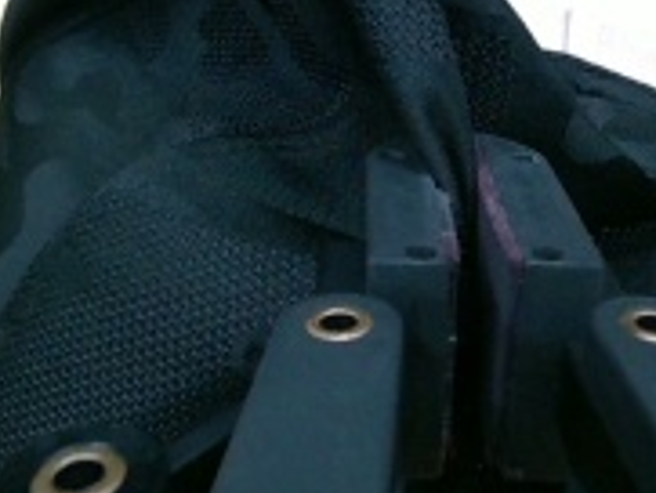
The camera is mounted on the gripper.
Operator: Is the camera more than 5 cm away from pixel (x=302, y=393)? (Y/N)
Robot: Y.
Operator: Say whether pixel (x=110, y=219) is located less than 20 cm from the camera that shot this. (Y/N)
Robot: Y.
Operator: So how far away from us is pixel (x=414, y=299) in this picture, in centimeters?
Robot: 7.9
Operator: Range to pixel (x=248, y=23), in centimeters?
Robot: 11.3
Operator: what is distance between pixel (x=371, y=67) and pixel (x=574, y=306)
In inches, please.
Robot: 1.6
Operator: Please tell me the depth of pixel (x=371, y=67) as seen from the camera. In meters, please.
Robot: 0.098
